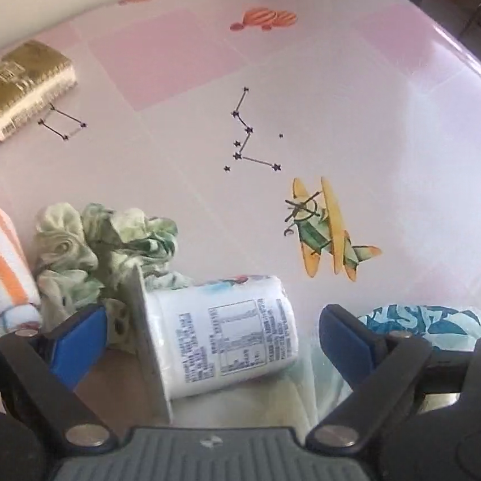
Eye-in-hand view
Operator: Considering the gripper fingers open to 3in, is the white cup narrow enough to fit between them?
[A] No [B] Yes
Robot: B
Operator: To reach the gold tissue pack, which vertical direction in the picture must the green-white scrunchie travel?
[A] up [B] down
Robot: A
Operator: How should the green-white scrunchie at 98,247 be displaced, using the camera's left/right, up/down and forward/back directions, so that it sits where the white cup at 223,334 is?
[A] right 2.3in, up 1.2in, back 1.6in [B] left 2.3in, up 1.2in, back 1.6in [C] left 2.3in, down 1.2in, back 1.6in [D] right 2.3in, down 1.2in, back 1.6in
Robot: D
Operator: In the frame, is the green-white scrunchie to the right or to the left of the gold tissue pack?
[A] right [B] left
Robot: A
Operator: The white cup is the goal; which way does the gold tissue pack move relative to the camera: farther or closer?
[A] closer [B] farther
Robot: A
